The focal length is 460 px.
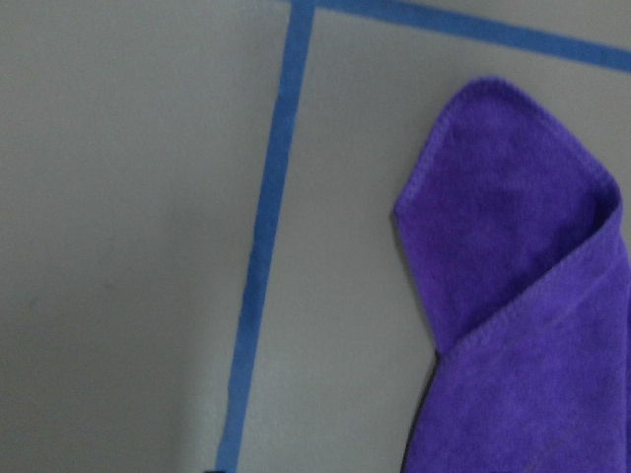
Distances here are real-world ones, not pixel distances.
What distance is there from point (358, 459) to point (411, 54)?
0.614ft

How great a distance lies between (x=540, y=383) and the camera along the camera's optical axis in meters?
0.211

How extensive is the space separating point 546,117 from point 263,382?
0.174m

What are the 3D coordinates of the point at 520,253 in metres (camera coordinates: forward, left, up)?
(0.209, -0.093, -0.009)

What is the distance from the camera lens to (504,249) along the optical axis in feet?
0.682

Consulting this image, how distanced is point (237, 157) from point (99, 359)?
10.7cm

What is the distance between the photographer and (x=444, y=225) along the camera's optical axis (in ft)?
0.669

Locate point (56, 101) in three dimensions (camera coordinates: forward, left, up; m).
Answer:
(0.187, 0.107, 0.055)

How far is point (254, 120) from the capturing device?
0.638 ft

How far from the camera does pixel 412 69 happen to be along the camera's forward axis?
0.198 meters

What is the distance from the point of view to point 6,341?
0.196m

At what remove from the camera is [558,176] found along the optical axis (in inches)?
8.13

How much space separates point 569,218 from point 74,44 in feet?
0.744

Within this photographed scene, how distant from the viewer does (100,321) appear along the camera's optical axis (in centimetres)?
19.8

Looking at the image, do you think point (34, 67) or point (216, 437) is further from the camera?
point (216, 437)

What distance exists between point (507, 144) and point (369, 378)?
124 millimetres

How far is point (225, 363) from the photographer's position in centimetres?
20.5

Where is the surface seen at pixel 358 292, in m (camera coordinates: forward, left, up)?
(0.207, -0.019, -0.026)

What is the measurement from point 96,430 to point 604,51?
28.5 centimetres

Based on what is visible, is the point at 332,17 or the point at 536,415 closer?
the point at 332,17
